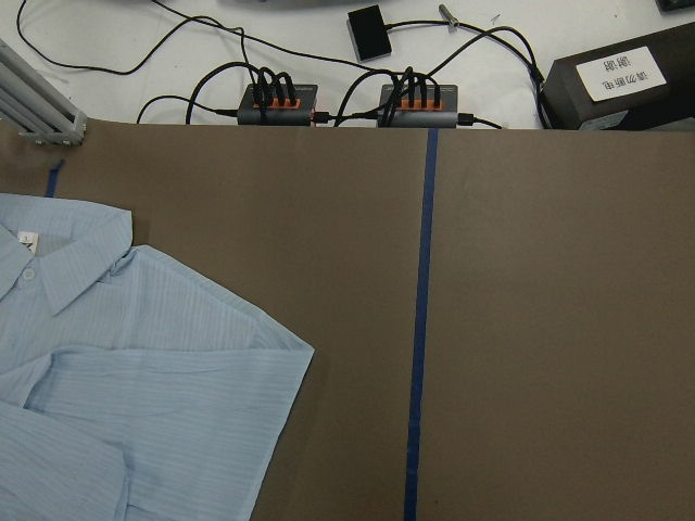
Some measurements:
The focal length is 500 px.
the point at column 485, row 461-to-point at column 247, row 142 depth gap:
4 inches
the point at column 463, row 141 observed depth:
20 inches
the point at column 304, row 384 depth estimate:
18 inches
